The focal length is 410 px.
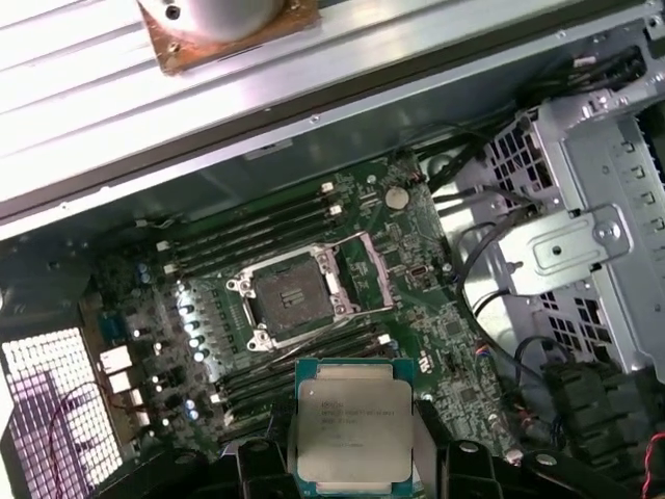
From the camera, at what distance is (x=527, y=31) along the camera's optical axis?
8.44 inches

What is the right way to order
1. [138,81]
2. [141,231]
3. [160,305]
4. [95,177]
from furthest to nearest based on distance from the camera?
[138,81] > [160,305] > [141,231] > [95,177]

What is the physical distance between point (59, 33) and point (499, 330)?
1.636 ft

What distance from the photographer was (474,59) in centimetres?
21.4

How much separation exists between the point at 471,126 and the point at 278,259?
0.679ft

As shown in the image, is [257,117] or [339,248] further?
[339,248]

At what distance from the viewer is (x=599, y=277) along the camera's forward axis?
0.280 metres

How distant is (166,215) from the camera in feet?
1.098

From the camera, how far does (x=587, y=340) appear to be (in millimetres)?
313

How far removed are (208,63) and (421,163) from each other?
222mm

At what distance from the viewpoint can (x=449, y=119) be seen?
325 mm

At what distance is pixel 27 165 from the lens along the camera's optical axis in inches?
15.14

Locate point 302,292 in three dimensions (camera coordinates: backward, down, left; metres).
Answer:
(-0.357, 0.033, 0.024)

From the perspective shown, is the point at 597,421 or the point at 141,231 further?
the point at 141,231

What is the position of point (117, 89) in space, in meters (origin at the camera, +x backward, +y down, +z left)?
(-0.388, -0.156, 0.202)

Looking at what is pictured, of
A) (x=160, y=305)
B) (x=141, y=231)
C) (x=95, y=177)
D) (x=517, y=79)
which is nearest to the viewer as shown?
(x=95, y=177)

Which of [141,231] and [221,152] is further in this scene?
[141,231]

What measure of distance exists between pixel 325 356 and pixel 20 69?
1.298 ft

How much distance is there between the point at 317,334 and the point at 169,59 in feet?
0.941

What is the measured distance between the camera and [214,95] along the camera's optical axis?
389mm

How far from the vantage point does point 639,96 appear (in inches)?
9.70

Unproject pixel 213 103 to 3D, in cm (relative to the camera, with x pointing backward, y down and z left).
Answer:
(-38.8, -14.2, 11.1)

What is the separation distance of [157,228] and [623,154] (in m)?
0.355
